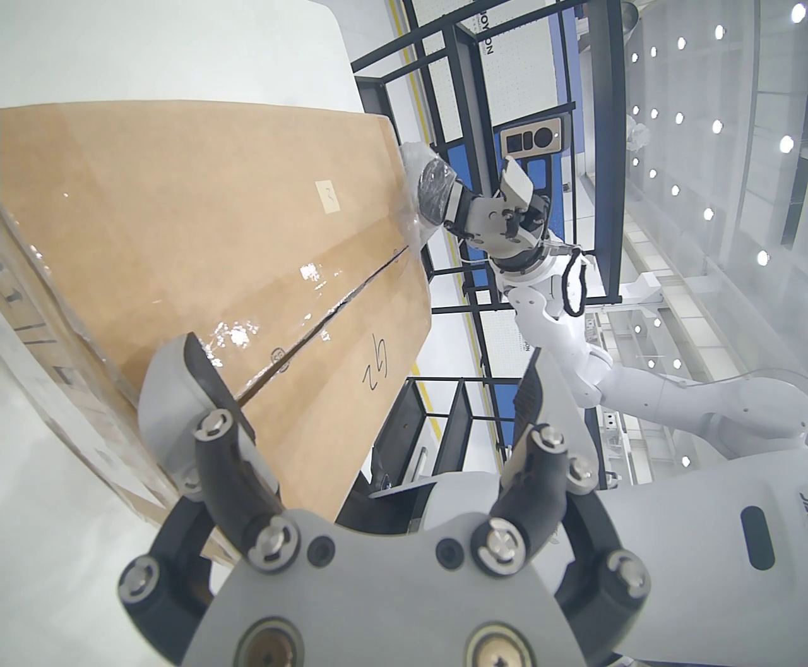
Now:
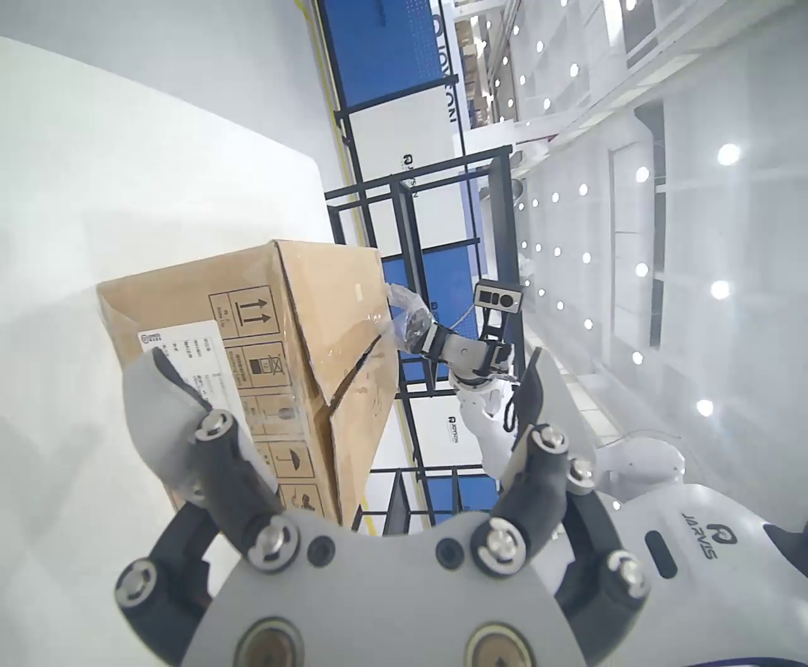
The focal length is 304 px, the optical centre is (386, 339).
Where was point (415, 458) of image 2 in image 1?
[483, 365]
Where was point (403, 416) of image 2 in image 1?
[472, 327]
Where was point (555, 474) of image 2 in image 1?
on the gripper
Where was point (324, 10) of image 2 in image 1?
out of view
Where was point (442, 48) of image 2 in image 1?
out of view
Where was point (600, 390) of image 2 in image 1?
[708, 295]
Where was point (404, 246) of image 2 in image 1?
[465, 120]
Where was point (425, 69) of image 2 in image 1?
out of view
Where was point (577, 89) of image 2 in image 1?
out of view
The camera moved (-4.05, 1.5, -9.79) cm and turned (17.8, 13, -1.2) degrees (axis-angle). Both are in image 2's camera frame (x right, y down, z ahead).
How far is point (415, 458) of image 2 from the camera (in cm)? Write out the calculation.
Same point in image 1: (483, 365)
Lens distortion: small
With the camera's turn undone = (483, 365) rotated by (-17.8, -13, 1.2) degrees = (413, 464)
Disparity in y = 464 - 458 = 6 px, too small to triangulate
Estimated depth: about 375.3 cm
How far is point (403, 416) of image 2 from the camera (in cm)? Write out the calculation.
Same point in image 1: (472, 327)
Lens distortion: small
With the camera's turn undone = (472, 327) rotated by (-17.8, -13, 1.2) degrees = (401, 424)
Disparity in y = 424 - 416 = 8 px, too small to triangulate
Estimated depth: about 364.0 cm
